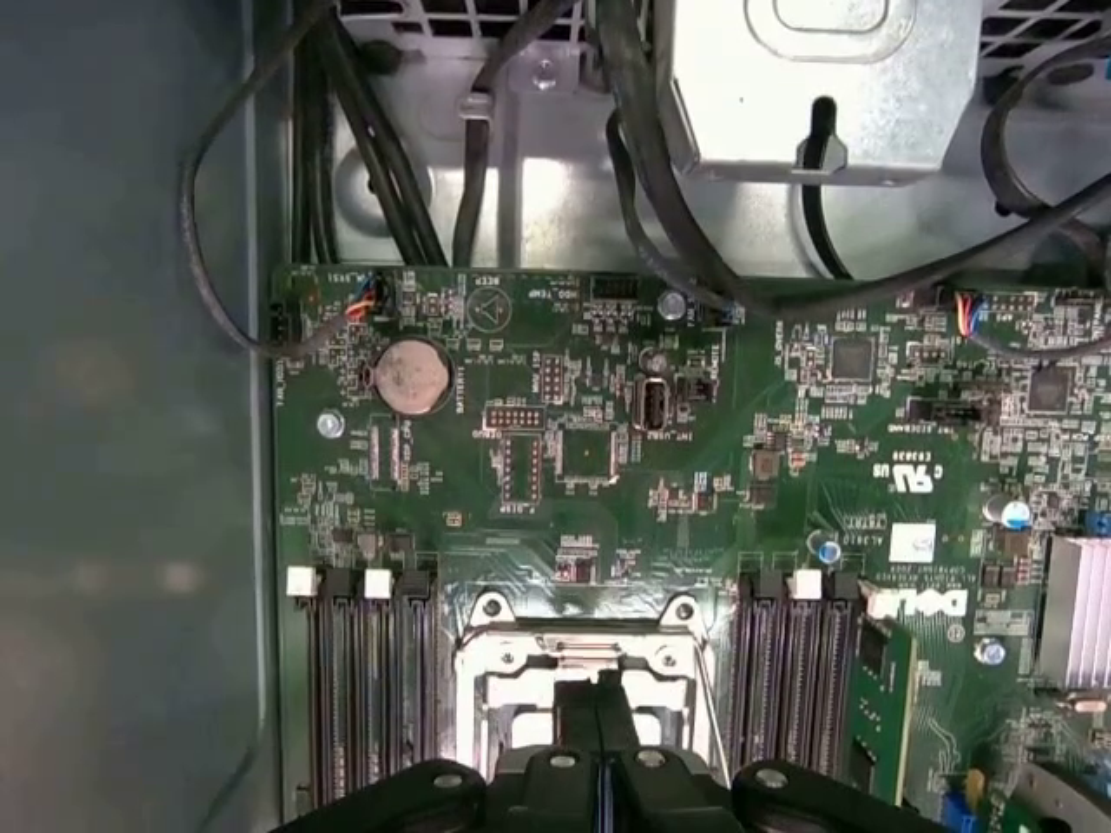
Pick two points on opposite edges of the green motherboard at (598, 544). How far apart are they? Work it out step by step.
True size ≈ 22.6 cm
Edges: (276, 537), (1046, 556)
Size in pixels = sqrt((1046 - 276)^2 + (556 - 537)^2) = 770 px
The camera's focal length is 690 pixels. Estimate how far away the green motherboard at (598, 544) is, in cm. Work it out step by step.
Depth = focal length * true size / size in pixels = 690 * 22.6 / 770 = 20.3 cm
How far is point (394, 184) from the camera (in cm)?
19.6
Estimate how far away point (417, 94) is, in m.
0.201
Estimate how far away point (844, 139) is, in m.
0.108
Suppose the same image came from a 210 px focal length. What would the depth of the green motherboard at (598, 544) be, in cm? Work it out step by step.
Depth = focal length * true size / size in pixels = 210 * 22.6 / 770 = 6.2 cm
